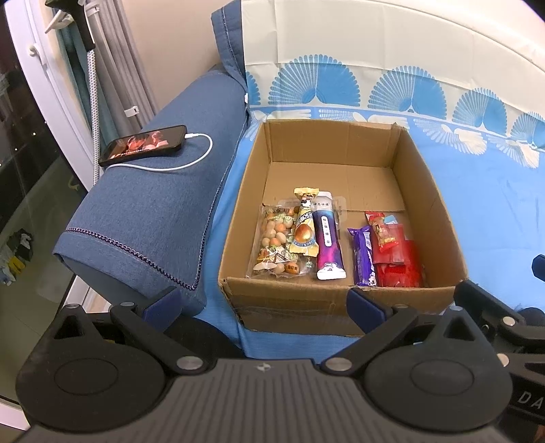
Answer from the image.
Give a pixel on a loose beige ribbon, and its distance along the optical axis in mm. Not found
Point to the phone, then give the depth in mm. 143,145, 379 mm
